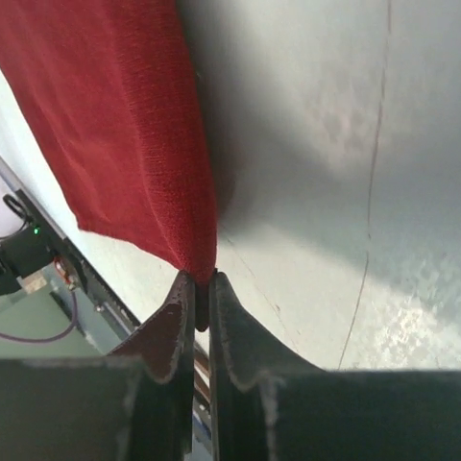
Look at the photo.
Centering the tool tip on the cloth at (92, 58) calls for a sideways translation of 1.9 inches left.
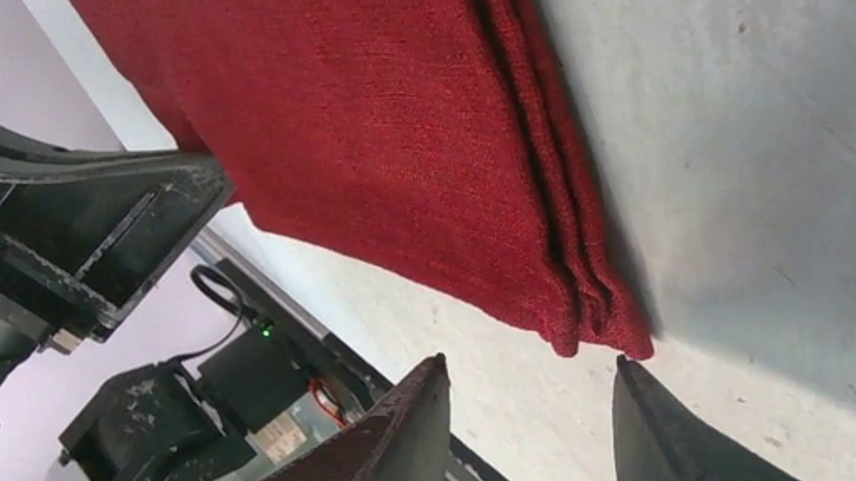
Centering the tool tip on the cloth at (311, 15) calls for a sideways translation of 1.9 inches left.
